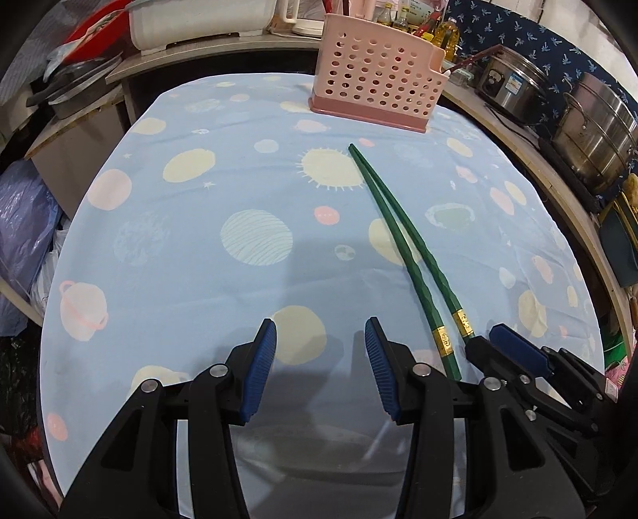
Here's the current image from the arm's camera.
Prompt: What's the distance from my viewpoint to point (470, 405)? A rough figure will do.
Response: Approx. 63 mm

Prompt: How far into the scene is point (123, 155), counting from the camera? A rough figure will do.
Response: Approx. 179 mm

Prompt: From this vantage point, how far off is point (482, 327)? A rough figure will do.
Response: Approx. 152 mm

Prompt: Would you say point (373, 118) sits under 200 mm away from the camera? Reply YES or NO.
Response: NO

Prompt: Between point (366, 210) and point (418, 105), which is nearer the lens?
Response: Point (366, 210)

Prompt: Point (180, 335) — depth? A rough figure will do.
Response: Approx. 118 mm

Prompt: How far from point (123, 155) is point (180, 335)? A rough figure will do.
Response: Approx. 208 mm

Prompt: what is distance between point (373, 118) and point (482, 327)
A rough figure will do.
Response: Approx. 296 mm

